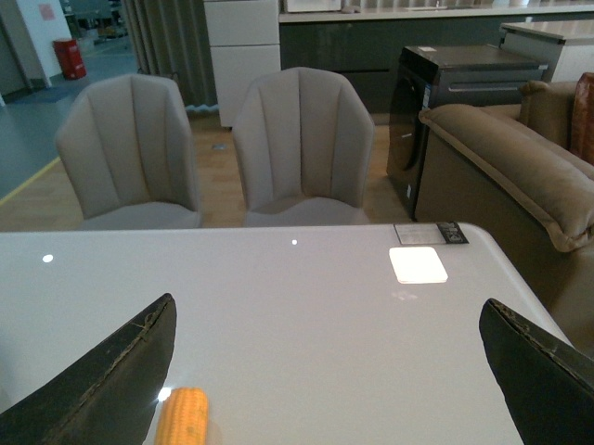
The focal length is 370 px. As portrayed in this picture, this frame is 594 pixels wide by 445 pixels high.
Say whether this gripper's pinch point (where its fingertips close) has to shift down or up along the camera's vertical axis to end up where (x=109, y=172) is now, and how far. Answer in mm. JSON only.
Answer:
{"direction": "up", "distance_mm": 212}

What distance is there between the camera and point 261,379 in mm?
475

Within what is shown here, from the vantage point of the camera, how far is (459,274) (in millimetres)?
652

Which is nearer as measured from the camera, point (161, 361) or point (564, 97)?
point (161, 361)

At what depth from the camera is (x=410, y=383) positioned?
47.3 cm

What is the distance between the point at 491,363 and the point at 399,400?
40.7cm

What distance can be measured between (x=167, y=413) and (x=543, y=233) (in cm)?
106.2

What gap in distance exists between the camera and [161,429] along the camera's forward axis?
1.206 ft

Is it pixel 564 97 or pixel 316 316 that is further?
pixel 564 97

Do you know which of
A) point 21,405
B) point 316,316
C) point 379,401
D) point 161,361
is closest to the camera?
point 21,405

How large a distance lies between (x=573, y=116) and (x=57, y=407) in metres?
1.713

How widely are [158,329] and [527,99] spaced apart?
1.779 metres

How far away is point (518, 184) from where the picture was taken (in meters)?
1.080

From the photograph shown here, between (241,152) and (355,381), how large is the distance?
84.7cm

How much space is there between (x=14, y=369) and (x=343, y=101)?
39.55 inches

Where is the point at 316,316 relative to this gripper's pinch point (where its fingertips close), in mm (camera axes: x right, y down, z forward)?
(23, 117, 476)

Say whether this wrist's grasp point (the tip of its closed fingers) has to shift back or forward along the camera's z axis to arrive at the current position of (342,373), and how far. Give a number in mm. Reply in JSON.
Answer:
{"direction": "forward", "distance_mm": 387}

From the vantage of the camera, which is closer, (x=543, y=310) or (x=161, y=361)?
(x=161, y=361)

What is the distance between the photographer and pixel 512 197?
43.19 inches

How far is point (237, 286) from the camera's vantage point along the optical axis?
2.097 ft

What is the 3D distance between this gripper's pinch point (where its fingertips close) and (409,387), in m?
0.433

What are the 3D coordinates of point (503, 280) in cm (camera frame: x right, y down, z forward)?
(36.0, 9.4, 64.1)

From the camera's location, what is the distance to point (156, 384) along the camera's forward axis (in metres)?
0.088

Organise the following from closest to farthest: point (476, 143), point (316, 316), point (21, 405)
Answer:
1. point (21, 405)
2. point (316, 316)
3. point (476, 143)

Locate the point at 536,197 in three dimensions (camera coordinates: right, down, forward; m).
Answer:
(0.663, -0.083, 1.014)

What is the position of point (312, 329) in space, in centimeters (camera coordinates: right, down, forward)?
(2.2, 15.4, 55.4)

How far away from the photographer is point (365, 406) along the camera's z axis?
0.448 meters
